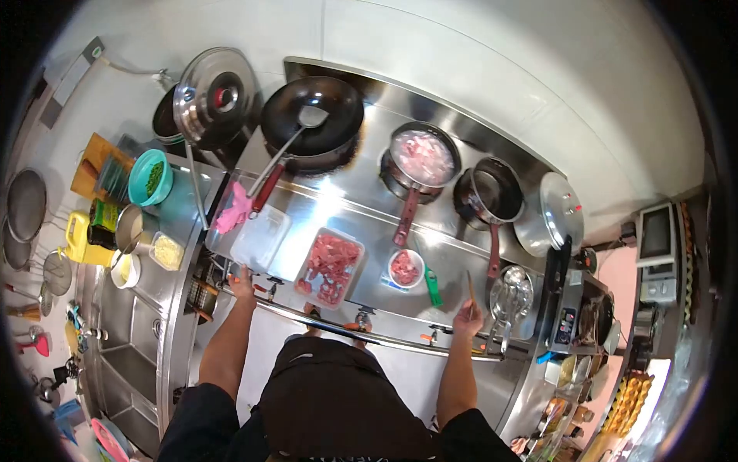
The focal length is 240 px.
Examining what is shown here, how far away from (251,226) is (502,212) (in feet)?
2.922

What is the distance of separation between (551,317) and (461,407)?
2.426 feet

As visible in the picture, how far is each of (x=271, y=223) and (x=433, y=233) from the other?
0.538 meters

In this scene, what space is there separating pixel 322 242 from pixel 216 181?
0.430 metres

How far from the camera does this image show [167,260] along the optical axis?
569 mm

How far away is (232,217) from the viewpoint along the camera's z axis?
68.8 cm

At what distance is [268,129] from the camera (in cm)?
71.7

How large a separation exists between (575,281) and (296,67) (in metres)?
1.432

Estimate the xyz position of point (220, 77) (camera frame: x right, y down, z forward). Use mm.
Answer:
(-510, -543, 577)

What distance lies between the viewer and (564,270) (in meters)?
0.595

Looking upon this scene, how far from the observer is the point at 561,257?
0.596 meters

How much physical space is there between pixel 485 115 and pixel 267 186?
0.794 m

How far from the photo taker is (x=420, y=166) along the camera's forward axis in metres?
0.706

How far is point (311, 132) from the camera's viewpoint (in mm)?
780

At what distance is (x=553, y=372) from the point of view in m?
0.667

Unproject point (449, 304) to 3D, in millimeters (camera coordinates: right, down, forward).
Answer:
(279, 251, 763)

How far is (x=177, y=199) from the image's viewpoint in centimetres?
65.5

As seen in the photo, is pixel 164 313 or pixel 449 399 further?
pixel 164 313

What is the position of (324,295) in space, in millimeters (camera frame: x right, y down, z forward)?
(-135, 197, 698)
